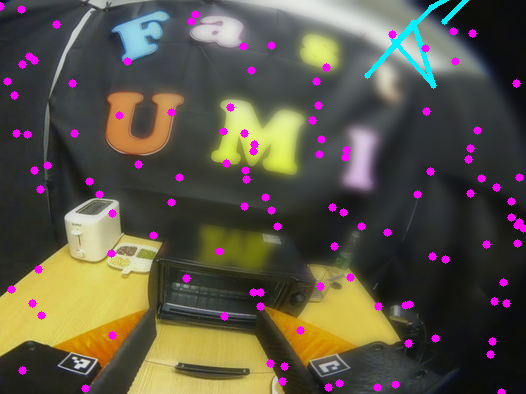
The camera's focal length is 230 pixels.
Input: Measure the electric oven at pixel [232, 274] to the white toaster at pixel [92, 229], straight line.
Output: 39.8 cm
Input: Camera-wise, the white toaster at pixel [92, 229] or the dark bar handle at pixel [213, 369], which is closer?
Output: the dark bar handle
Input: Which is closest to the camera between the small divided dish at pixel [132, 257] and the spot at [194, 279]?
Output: the spot at [194, 279]
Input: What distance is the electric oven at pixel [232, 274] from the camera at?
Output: 36.7 cm
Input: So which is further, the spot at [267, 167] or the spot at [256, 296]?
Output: the spot at [267, 167]
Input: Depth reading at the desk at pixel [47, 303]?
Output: 25.2 cm
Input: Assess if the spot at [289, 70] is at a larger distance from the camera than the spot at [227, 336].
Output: yes
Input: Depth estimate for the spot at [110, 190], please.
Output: 70.3 cm
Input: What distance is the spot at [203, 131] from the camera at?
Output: 77.3 cm
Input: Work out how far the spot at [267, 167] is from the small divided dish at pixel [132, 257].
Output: 59.9 cm
